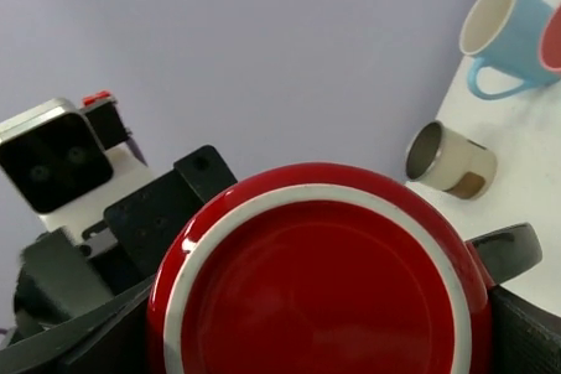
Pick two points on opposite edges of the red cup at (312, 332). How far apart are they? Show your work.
Physical size ~ 7.6 cm
Edge pixels: (147, 332), (491, 332)
Apparent size = 491 - 147 = 344 px
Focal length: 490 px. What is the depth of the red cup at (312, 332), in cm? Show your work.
Distance from the camera = focal length * physical size / apparent size = 490 * 7.6 / 344 = 10.8 cm
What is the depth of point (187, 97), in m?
0.703
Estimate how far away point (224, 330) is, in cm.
11.2
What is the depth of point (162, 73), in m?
0.687
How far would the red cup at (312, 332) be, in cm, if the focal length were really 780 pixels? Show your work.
Distance from the camera = focal length * physical size / apparent size = 780 * 7.6 / 344 = 17.2 cm
